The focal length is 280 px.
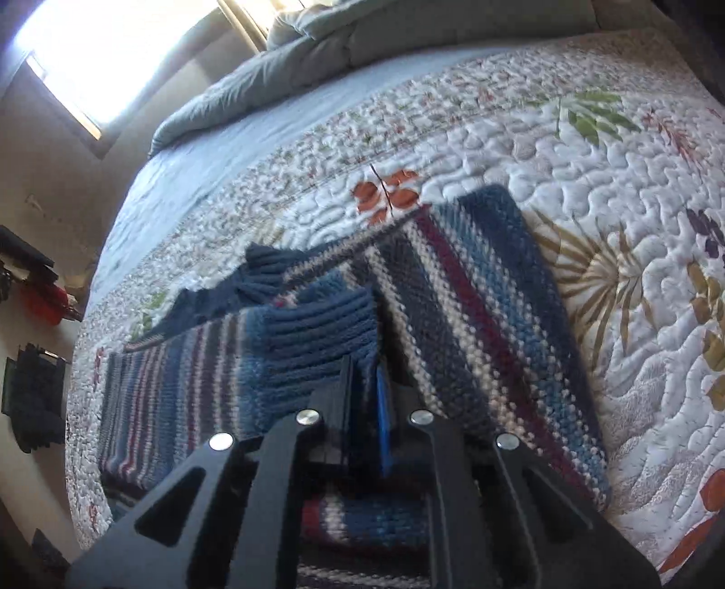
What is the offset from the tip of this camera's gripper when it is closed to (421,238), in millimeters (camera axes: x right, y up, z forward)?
(28, 66, 7)

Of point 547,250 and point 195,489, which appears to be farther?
point 547,250

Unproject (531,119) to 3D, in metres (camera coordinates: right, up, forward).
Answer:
(0.133, 0.141, 0.156)

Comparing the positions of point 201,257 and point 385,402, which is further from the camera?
point 201,257

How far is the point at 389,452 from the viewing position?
71mm

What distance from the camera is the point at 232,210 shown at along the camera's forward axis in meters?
0.294

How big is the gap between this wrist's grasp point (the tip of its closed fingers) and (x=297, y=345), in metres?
0.040

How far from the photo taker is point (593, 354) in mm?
90

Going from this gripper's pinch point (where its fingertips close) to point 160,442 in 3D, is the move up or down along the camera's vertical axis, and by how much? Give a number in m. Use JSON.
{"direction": "down", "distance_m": 0.074}

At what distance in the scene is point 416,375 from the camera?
0.107 metres

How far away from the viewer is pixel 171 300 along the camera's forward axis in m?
0.275

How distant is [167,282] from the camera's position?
0.305m

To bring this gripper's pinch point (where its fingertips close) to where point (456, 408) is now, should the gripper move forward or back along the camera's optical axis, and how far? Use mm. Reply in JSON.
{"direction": "back", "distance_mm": 38}

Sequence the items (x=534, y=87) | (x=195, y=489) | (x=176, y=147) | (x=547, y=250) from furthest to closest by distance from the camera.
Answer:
(x=176, y=147) > (x=534, y=87) > (x=547, y=250) > (x=195, y=489)

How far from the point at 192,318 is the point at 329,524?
20.9 centimetres

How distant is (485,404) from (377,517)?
6.0 centimetres

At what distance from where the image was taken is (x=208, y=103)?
1.832 feet

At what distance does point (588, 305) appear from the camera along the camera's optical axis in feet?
0.326

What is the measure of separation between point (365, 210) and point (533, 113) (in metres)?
0.167

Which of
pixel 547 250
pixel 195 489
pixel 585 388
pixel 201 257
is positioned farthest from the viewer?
pixel 201 257

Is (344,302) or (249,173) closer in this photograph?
(344,302)

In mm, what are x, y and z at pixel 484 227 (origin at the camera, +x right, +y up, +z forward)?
(57, 33, 121)

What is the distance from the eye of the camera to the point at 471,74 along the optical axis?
0.214 m

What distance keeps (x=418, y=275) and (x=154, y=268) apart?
440 mm

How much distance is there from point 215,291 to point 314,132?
0.224 meters

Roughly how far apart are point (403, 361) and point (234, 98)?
2.396 ft

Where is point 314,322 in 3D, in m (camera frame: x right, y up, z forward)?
(-0.026, -0.013, 0.144)
